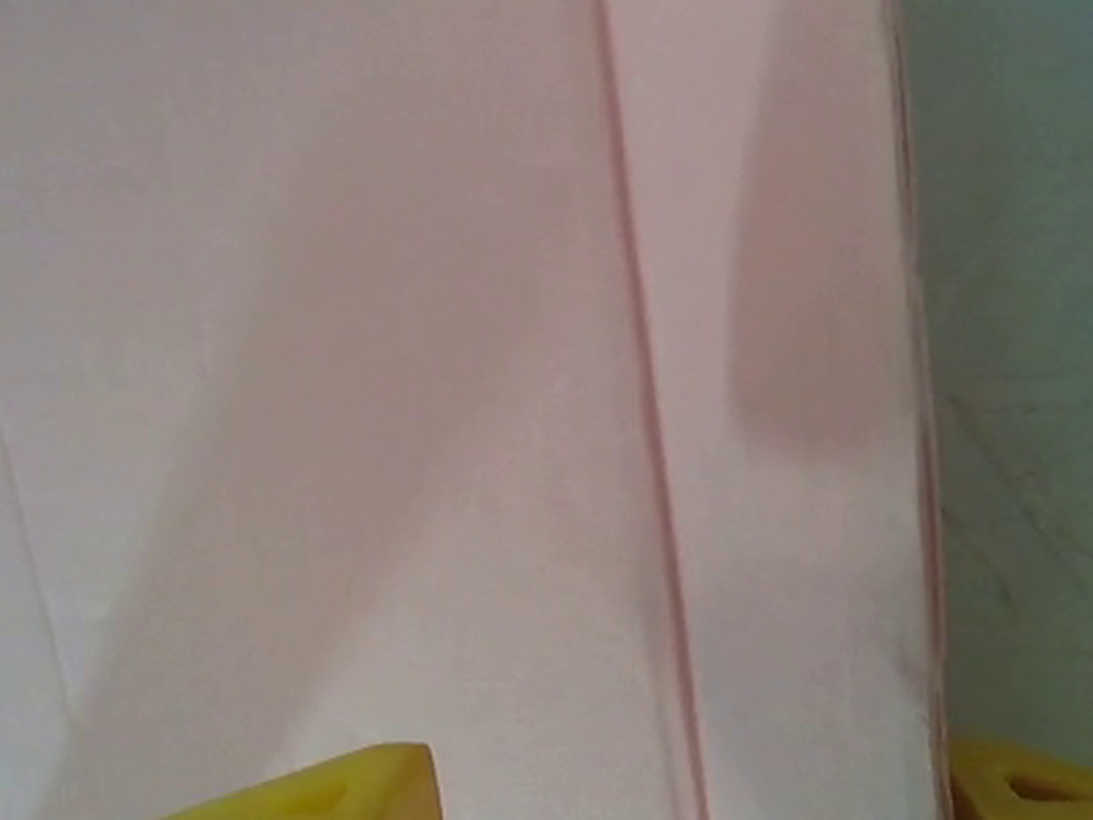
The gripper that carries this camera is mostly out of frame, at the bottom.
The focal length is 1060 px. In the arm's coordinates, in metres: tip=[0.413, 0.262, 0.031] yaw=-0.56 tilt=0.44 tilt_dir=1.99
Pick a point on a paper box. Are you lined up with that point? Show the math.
Paper box: pixel (357, 298)
Spot straight below the gripper: (722, 724)
Gap right in the picture ≈ -0.042 m
Gap up in the picture ≈ 0.041 m
Picture right, in the arm's axes = (cos(yaw), sin(yaw)) = (cos(-0.56), sin(-0.56)) = (0.847, -0.531)
Picture up, in the arm's axes = (-sin(yaw), cos(yaw)) = (0.531, 0.847)
Move = gap right × picture right + gap up × picture up = -0.042 × (0.847, -0.531) + 0.041 × (0.531, 0.847) = (-0.014, 0.057) m
Goal = tip + move = (0.413, 0.262) + (-0.014, 0.057) = (0.399, 0.319) m
Distance to move = √((-0.014)² + 0.057²) = 0.059 m
Lined up (within 0.02 m)? 0.059 ≥ 0.02, so no
